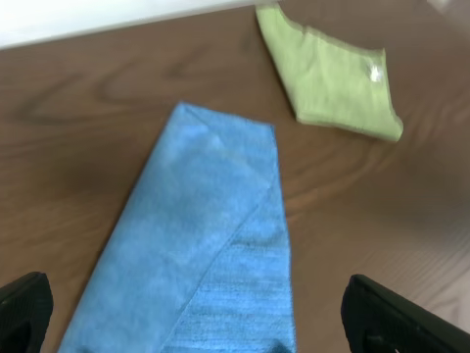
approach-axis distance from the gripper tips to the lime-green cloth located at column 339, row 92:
39.4 cm.
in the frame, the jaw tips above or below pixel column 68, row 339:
Above.
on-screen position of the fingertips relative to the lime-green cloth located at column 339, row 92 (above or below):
Below.
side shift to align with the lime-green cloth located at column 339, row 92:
Right by 20.9 cm.
